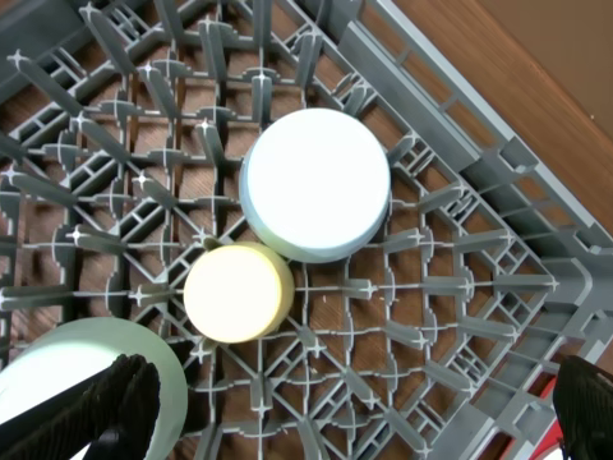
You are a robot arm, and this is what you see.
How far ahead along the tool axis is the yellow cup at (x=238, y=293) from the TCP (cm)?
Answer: 13.2
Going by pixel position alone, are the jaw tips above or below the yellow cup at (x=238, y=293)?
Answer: Below
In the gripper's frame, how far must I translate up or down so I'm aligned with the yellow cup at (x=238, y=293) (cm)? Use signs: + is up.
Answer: -6.8
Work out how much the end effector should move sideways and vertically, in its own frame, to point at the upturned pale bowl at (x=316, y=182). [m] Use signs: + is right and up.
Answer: (-0.028, -0.023)
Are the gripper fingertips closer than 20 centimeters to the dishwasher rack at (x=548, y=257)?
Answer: No
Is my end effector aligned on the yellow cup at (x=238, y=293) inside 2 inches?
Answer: No
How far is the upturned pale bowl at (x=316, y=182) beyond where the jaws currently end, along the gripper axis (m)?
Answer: 0.200
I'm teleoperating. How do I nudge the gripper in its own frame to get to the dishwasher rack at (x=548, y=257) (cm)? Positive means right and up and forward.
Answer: (18.5, -12.6, 27.7)
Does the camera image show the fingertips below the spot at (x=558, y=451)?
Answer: No
